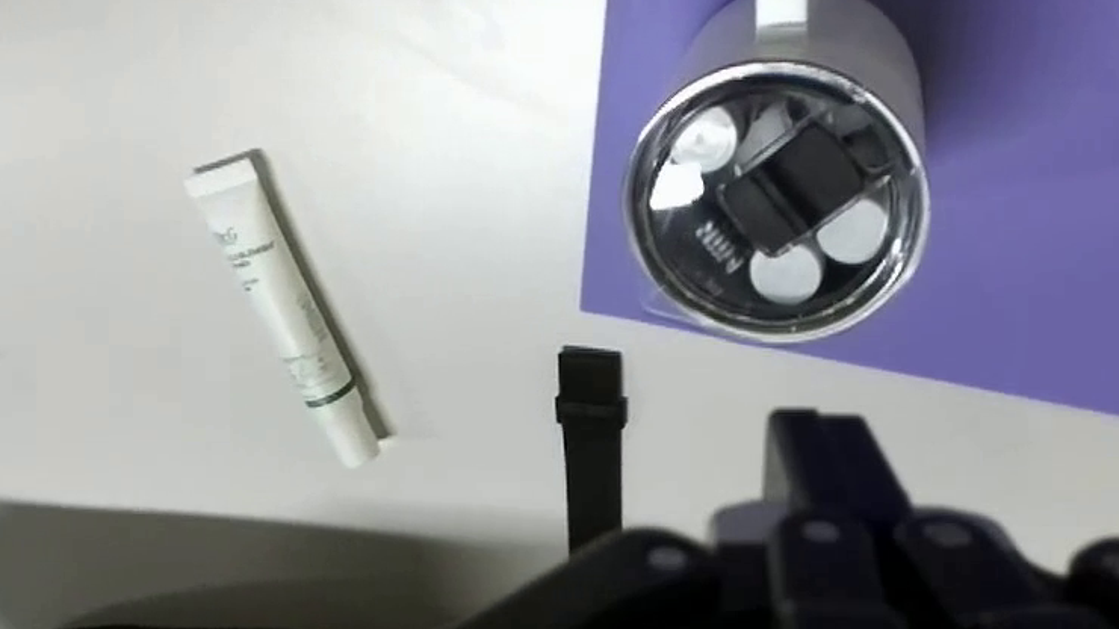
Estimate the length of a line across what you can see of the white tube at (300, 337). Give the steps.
Physical size: about 14.3 cm
Edge pixels: (214, 165), (363, 463)
Apparent size = sqrt((363 - 214)^2 + (463 - 165)^2) = 333 px
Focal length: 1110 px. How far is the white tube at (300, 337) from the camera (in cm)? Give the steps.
Depth = focal length * physical size / apparent size = 1110 * 14.3 / 333 = 47.7 cm
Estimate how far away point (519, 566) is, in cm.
54.1
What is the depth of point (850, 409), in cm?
45.5
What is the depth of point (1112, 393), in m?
0.425
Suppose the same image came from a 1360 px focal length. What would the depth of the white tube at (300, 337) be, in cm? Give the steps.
Depth = focal length * physical size / apparent size = 1360 * 14.3 / 333 = 58.4 cm
